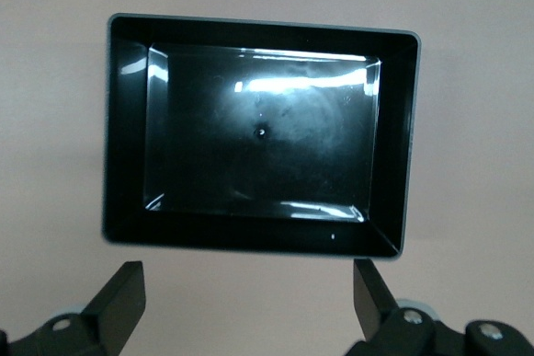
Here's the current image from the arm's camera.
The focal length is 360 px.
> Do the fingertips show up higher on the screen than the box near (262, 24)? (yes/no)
no
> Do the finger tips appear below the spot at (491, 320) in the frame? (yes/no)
no
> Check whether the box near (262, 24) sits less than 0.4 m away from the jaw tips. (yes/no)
yes
